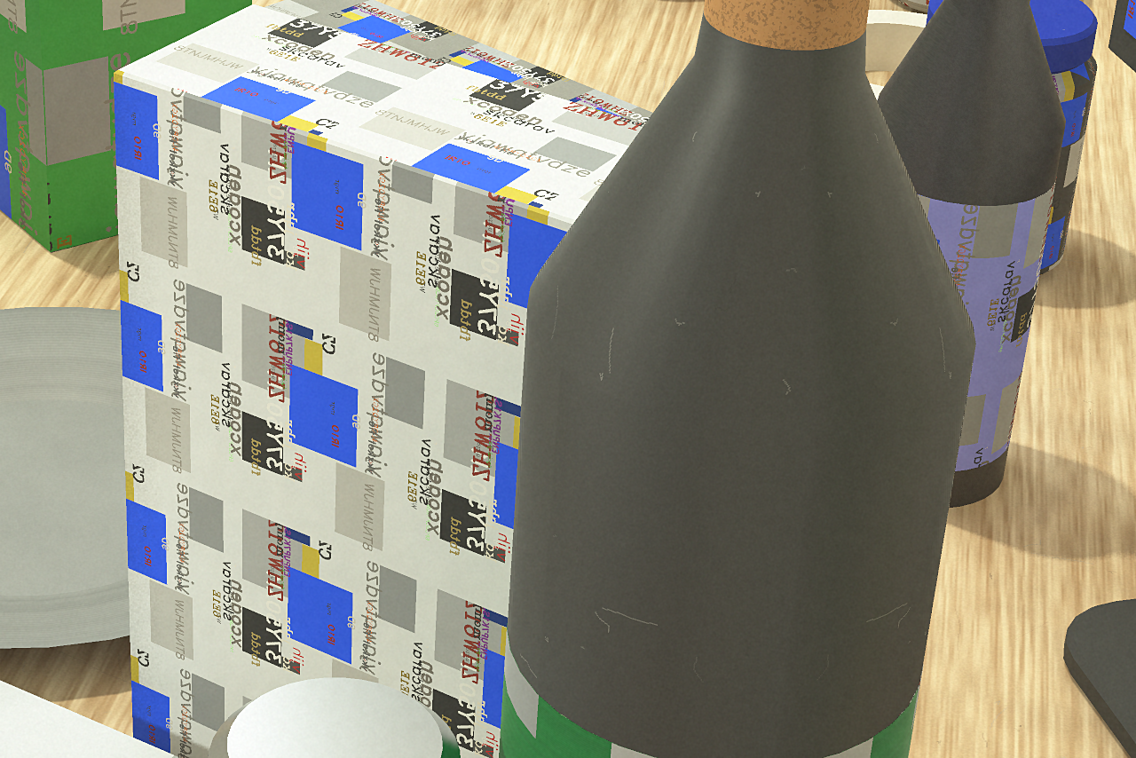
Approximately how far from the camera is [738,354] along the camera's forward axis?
18.24 inches

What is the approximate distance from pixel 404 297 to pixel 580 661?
139 mm

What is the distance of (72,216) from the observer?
99.3 cm

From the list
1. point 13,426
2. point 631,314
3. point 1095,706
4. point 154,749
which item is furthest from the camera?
point 13,426

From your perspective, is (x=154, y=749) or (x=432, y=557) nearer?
(x=432, y=557)

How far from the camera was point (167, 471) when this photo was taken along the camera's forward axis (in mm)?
683

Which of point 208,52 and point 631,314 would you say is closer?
point 631,314

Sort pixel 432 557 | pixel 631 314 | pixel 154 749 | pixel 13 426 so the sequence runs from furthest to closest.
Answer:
pixel 13 426 → pixel 154 749 → pixel 432 557 → pixel 631 314

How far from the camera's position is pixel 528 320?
1.631 feet

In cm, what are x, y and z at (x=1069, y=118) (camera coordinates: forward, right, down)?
(98.5, 19.3, -10.0)

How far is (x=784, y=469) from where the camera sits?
0.468 meters

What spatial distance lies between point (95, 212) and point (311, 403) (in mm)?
382

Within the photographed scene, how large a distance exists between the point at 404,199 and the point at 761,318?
159mm

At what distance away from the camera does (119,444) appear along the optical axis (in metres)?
0.872

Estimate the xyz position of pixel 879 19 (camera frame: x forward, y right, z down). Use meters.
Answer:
(1.194, 0.146, -0.168)

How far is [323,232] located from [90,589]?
22.5 cm

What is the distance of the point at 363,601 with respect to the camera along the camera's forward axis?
0.664 meters

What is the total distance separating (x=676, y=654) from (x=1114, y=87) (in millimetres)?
773

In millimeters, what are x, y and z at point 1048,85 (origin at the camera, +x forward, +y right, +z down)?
(818, 154, -94)

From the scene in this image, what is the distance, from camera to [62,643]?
752mm

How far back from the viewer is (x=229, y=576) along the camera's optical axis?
68.7 cm

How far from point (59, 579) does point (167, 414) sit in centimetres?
14.9
